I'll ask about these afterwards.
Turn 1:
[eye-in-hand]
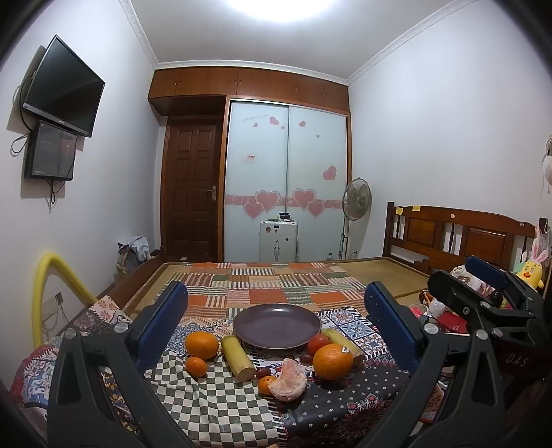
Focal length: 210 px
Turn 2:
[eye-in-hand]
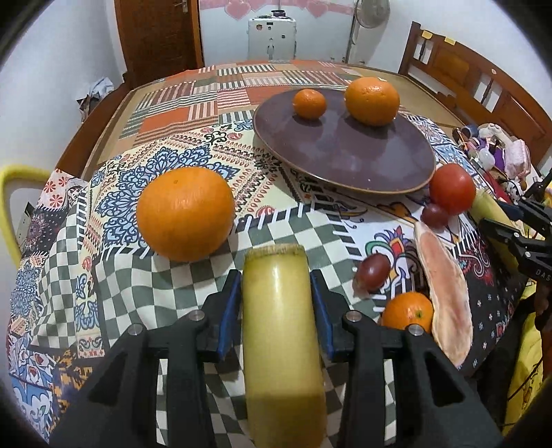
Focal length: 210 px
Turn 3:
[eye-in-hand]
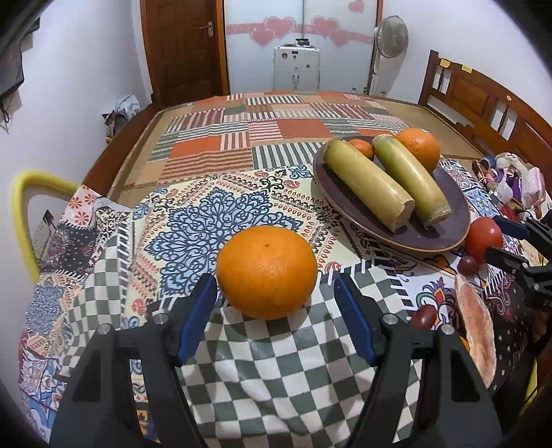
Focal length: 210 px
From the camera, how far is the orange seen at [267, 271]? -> 11.0cm
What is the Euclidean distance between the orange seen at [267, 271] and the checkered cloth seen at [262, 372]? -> 6.8cm
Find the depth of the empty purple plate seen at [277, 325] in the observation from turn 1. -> 44.8cm
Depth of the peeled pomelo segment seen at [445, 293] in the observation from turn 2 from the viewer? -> 9.1cm
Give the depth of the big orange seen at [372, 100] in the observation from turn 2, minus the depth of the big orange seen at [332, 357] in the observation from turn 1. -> -9.0cm
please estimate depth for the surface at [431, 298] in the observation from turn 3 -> 13.5cm
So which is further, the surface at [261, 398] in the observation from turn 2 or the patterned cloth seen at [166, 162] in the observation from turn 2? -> the patterned cloth seen at [166, 162] in the observation from turn 2
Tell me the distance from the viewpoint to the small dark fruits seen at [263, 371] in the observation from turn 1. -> 28.4cm
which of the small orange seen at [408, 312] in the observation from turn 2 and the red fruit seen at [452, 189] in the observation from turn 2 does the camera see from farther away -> the red fruit
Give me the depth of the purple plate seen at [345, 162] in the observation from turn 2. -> 17.9cm
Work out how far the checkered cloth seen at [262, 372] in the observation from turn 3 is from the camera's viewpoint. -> 10.8cm
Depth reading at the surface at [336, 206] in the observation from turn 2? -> 16.0cm
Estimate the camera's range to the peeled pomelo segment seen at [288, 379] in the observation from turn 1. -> 25.2cm
